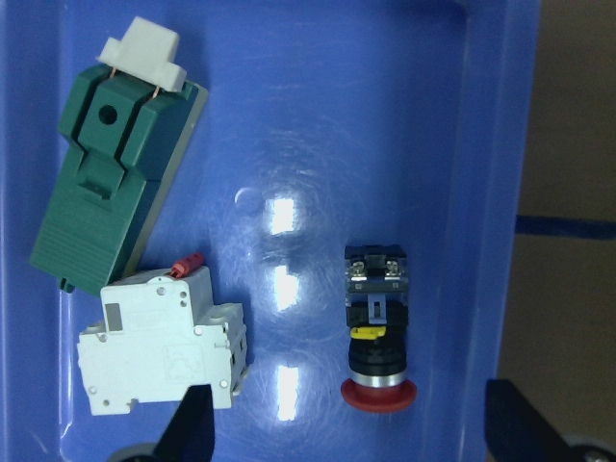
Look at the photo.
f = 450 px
pixel (x=245, y=275) vs pixel (x=500, y=326) farther - pixel (x=245, y=275)
depth at pixel (x=554, y=87) - 9 inches
pixel (x=18, y=305) distance from lens - 9 inches
direct distance pixel (x=18, y=305)–pixel (x=482, y=149) - 10 inches
pixel (x=221, y=315) depth from viewpoint - 9 inches
depth to pixel (x=482, y=149) - 8 inches
depth of pixel (x=487, y=353) - 9 inches
